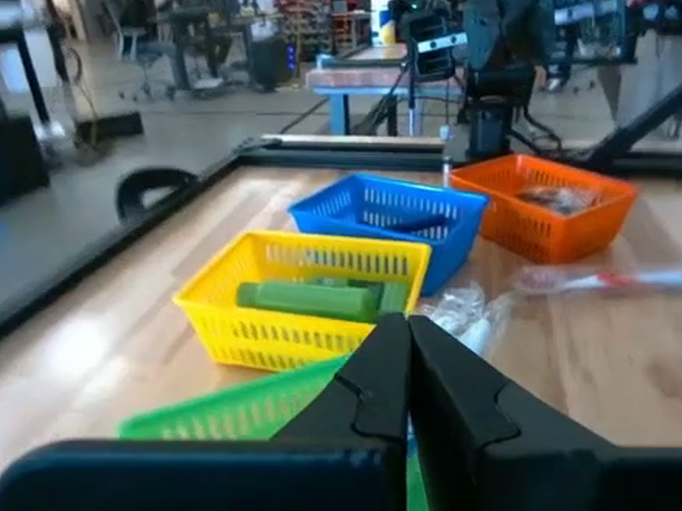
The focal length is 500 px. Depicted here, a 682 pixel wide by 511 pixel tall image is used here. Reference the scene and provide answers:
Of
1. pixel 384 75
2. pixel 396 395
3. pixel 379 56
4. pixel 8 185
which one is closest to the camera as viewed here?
pixel 396 395

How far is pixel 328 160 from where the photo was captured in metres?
0.72

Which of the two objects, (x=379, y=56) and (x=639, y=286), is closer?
(x=639, y=286)

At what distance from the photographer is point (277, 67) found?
4.31 m

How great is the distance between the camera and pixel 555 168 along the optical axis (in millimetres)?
506

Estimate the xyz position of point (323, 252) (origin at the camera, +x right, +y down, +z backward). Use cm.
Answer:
(-1.3, -0.2, -38.8)

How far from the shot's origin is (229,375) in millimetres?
333

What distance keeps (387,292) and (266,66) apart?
4320 mm

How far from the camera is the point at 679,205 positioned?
0.54 metres

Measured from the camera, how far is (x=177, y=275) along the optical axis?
1.507ft

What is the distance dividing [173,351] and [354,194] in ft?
0.78

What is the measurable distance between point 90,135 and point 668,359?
399.6 cm

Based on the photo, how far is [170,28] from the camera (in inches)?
164.92

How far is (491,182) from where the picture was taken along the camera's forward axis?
0.52 m

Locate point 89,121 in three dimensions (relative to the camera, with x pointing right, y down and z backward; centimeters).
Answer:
(-177.7, -94.4, -360.6)

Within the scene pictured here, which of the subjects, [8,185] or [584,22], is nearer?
[584,22]

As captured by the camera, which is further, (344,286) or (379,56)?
(379,56)

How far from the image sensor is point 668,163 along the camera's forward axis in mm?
612

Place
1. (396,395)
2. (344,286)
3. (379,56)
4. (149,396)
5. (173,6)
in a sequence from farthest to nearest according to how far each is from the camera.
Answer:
(173,6)
(379,56)
(344,286)
(149,396)
(396,395)

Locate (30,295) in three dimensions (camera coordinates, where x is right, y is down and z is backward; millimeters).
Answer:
(-252, 33, -414)

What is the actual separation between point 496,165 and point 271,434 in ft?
1.28

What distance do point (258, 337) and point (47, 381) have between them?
0.493 feet

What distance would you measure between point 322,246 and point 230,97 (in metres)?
4.20
